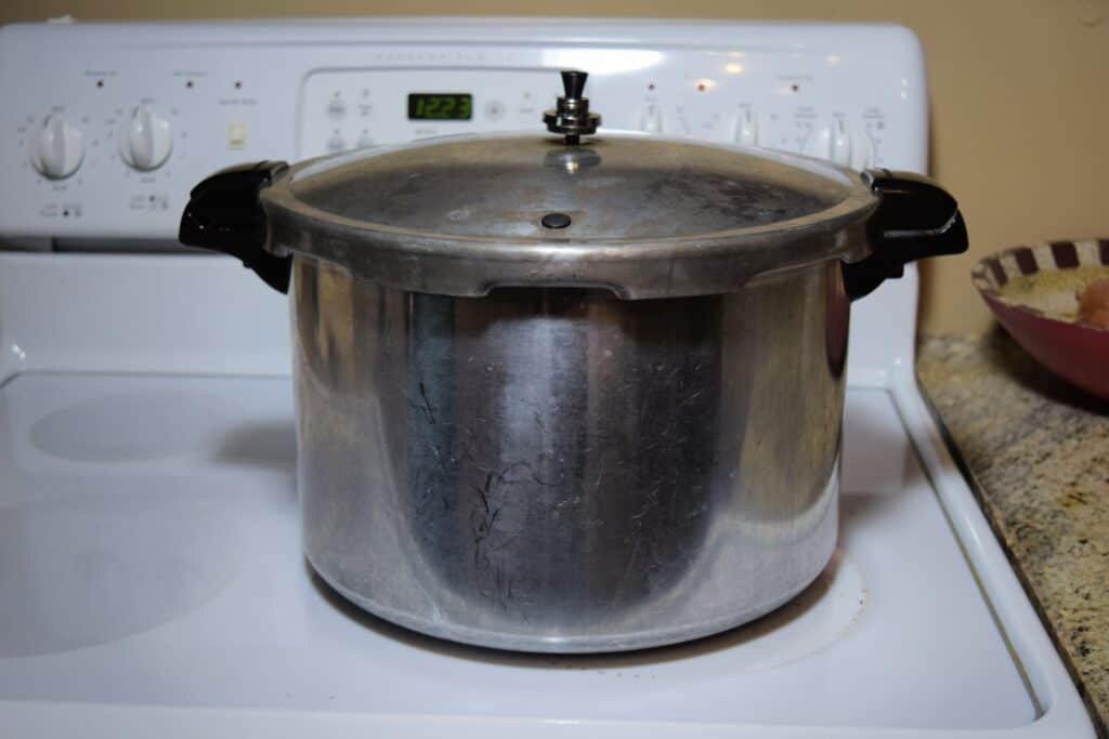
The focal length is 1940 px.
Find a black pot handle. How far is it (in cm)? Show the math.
Location: (236, 220)
Edges: (212, 175), (278, 291)
Size in pixels = √((278 − 212)² + (291 − 175)²) = 133 px
Physical size ≈ 7.7 cm
Depth = focal length × physical size ÷ size in pixels = 1940 × 7.7 ÷ 133 = 112.3 cm
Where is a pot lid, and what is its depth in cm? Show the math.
Location: (568, 211)
Edges: (266, 211), (870, 211)
Size in pixels = 870 − 266 = 604 px
Physical size ≈ 31.4 cm
Depth = focal length × physical size ÷ size in pixels = 1940 × 31.4 ÷ 604 = 100.9 cm
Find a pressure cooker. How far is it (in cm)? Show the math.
Location: (569, 370)
Edges: (297, 370), (963, 248)
Size in pixels = √((963 − 297)² + (370 − 248)²) = 677 px
Physical size ≈ 35.6 cm
Depth = focal length × physical size ÷ size in pixels = 1940 × 35.6 ÷ 677 = 102.0 cm
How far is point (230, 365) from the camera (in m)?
1.492
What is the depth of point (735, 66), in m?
1.428
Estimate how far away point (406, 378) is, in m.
1.010
